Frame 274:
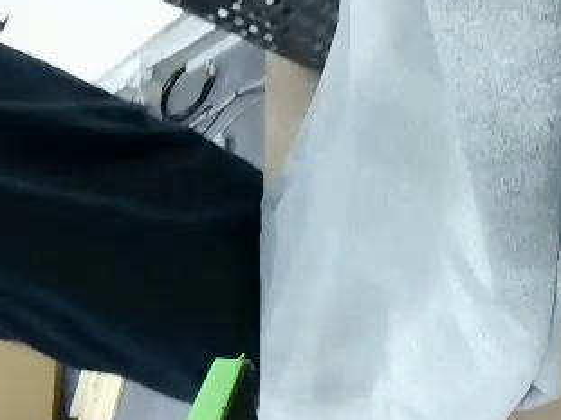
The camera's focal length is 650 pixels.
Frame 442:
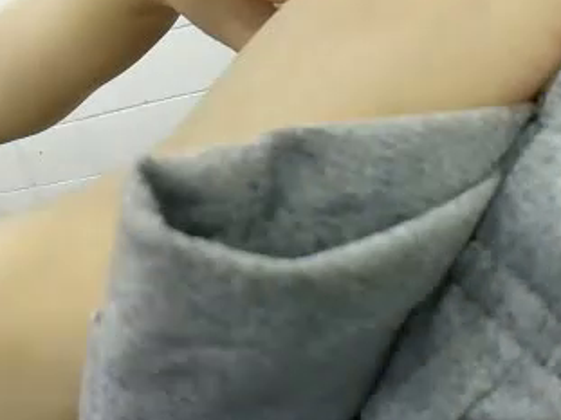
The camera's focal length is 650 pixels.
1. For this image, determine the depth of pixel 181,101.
178.4 cm.
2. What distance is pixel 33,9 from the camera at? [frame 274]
153.7 cm.
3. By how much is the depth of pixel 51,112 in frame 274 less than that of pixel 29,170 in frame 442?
143.2 cm.
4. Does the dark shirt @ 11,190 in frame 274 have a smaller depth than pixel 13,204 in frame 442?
Yes.
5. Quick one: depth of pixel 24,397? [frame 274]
244.8 cm.
